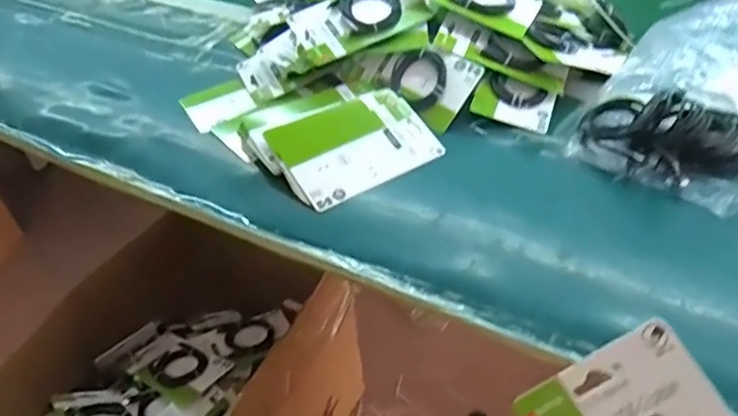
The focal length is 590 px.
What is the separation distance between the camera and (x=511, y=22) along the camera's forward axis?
810mm

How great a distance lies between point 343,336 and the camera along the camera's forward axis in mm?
1057

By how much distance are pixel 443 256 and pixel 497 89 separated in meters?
0.288

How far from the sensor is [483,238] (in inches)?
24.67

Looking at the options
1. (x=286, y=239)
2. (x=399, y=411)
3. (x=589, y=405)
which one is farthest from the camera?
(x=399, y=411)

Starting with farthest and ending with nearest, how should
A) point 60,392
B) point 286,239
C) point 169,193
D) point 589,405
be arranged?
point 60,392
point 169,193
point 286,239
point 589,405

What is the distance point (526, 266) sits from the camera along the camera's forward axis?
1.951ft

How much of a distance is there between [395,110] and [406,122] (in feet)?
0.071

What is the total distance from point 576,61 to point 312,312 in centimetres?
52.4

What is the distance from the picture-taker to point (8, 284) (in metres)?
1.613

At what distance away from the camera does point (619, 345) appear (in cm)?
34.8

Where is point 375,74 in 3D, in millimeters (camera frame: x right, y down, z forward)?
(10, -190, 846)

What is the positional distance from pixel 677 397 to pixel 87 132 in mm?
770

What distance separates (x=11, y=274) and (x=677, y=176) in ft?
5.391

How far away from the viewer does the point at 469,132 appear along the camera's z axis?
770 millimetres

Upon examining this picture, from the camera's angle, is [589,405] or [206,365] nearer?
[589,405]

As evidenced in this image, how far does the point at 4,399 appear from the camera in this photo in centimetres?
85.8

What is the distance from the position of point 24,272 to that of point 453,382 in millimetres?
1194

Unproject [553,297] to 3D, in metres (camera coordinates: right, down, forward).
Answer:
(0.174, 0.084, 0.559)

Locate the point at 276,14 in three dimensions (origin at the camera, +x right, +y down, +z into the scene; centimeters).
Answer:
(-15.7, -32.8, 100.1)

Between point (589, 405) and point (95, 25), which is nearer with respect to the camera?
point (589, 405)

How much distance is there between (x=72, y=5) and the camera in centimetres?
112.8

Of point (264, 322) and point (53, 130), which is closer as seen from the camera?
point (53, 130)
